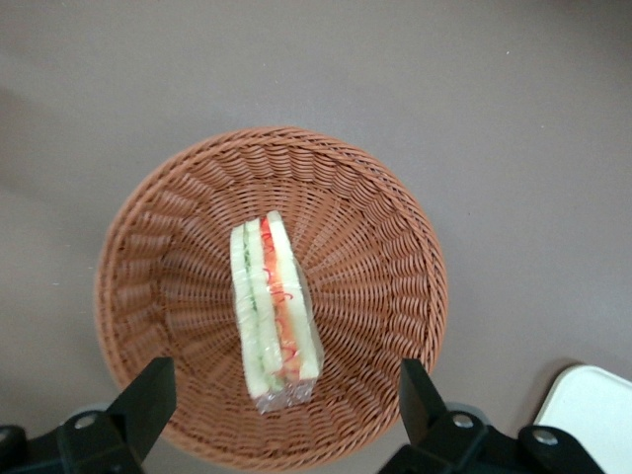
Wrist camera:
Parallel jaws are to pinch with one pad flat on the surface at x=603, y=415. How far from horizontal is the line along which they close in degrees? 90
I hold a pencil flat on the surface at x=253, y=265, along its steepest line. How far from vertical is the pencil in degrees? 44
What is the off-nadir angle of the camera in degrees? 5
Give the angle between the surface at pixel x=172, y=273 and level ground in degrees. 2
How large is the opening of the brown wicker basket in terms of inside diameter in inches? 11
